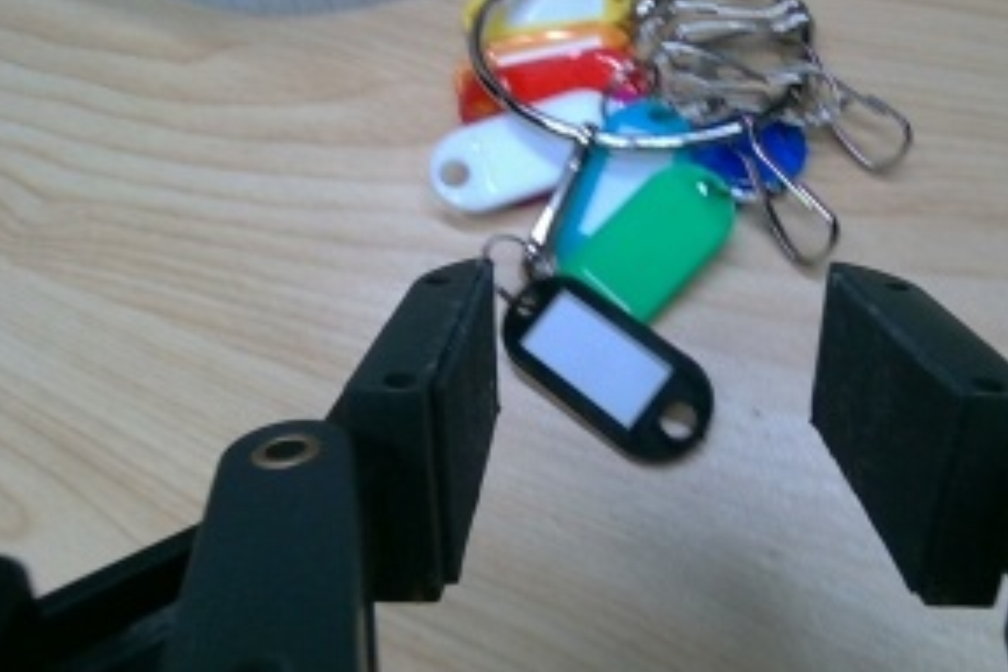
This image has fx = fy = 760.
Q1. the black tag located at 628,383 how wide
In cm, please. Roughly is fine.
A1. 2 cm.

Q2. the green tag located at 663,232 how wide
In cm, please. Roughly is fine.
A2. 2 cm.

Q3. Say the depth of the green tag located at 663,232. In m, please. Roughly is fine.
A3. 0.16 m.

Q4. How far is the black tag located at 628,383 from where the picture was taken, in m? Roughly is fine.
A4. 0.15 m.

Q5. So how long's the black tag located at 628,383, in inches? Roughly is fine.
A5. 2 in.

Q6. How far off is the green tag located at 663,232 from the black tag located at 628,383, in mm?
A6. 34 mm.

